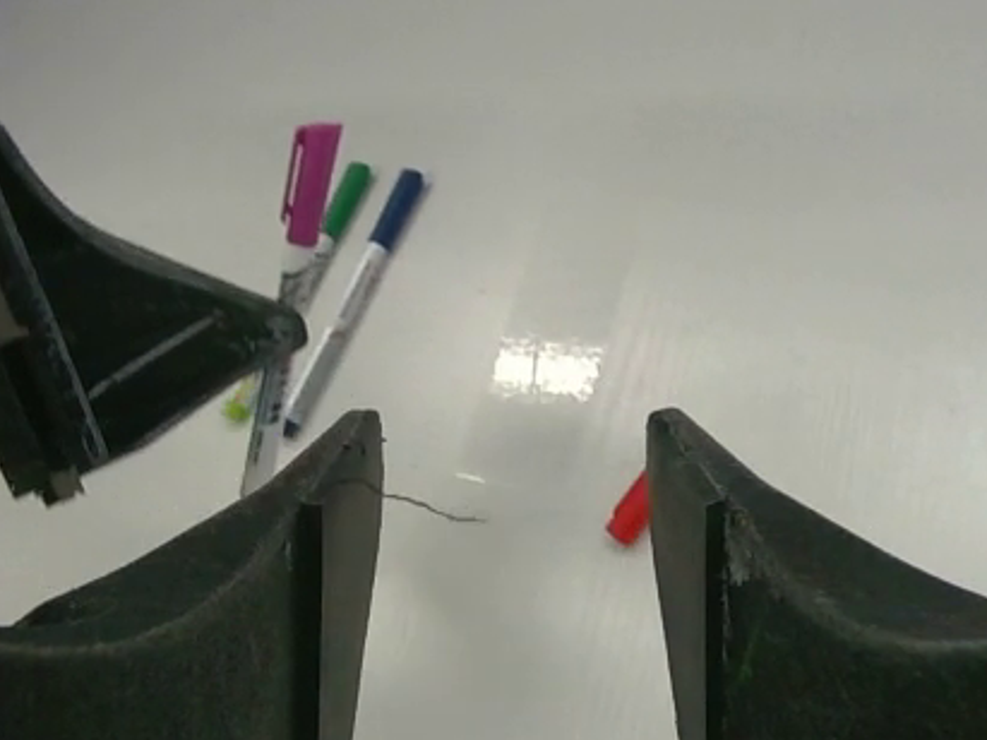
An arrow in the image starts at the red cap near <630, 520> and ends at the green-capped pen near <356, 178>. Ignoring vertical movement, which way does it point, right or left?
=> left
A point further along the ray from the red cap near <630, 520> past the green-capped pen near <356, 178> lies on which side of the green-capped pen near <356, 178>, right or left?
=> left
